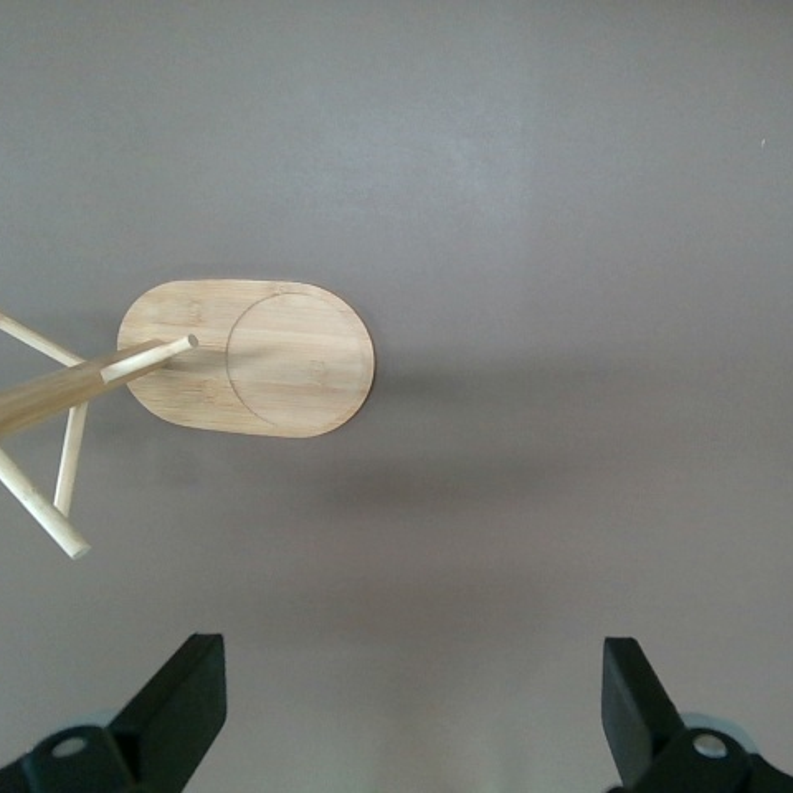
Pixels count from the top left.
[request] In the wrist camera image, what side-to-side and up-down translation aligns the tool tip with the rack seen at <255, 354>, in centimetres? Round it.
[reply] 17 cm left; 7 cm up.
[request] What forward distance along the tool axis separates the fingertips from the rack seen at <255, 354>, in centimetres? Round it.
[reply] 40 cm.
